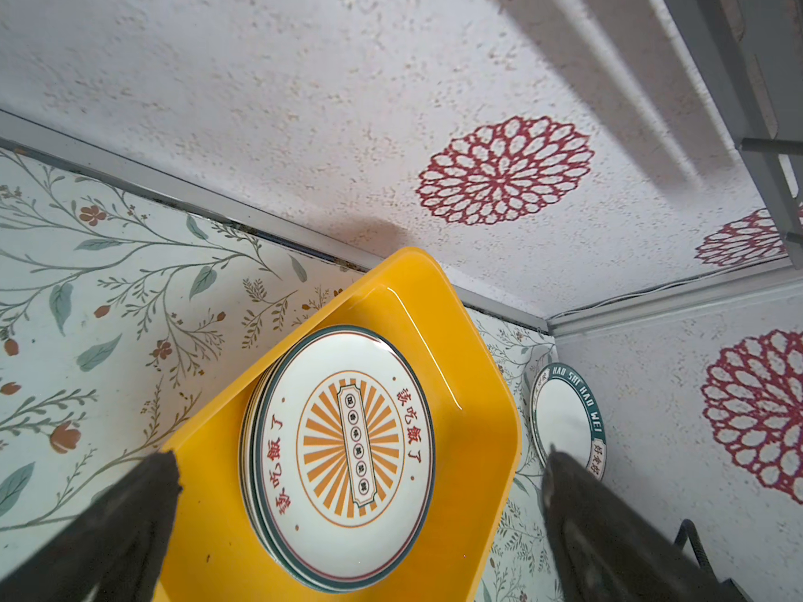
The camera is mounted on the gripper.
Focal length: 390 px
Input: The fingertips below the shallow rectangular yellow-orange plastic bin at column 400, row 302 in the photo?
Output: Yes.
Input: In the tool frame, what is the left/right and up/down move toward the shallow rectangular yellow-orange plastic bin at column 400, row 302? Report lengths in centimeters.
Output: It's 5.5 cm to the right and 17.1 cm down.
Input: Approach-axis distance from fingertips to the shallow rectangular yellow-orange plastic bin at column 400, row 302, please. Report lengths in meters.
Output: 0.329 m more.
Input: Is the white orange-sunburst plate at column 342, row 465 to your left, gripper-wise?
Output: Yes
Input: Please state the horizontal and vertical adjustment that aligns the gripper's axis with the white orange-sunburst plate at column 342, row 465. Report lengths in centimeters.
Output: To line the gripper up with the white orange-sunburst plate at column 342, row 465 in its own frame, it should move 1.0 cm to the left and 20.1 cm down.
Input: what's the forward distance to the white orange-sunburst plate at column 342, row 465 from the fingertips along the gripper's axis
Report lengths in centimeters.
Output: 14.9 cm more.
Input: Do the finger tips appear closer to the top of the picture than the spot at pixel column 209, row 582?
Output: Yes.
